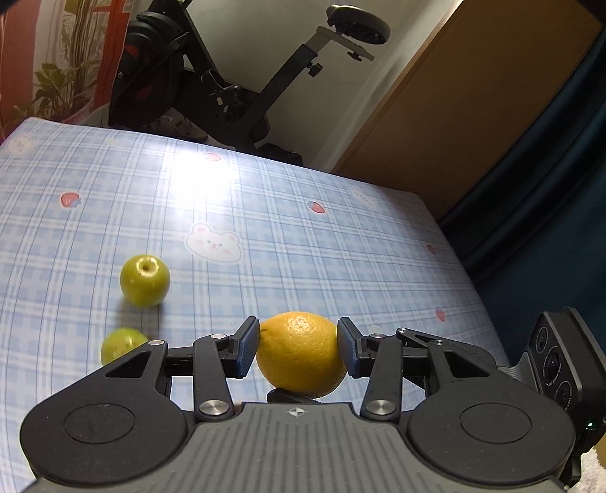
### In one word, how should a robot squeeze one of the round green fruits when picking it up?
Gently

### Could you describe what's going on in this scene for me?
A black robotic gripper is at work over a table covered with a blue and white checked cloth printed with little strawberries and a bear face. Some round fruit is on the table. Behind it are an exercise bike, a brown panel and a dark blue curtain.

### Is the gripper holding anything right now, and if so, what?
It has a yellow-orange citrus fruit between its fingers.

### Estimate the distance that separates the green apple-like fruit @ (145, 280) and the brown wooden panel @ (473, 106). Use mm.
Somewhere around 681 millimetres.

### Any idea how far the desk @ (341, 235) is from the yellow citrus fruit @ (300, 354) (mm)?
Close to 305 millimetres.

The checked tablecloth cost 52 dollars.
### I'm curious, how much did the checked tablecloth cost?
52 dollars

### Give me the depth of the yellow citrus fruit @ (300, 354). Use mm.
The depth is 135 millimetres.

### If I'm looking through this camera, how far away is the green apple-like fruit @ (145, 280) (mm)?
The green apple-like fruit @ (145, 280) sits about 206 millimetres away.

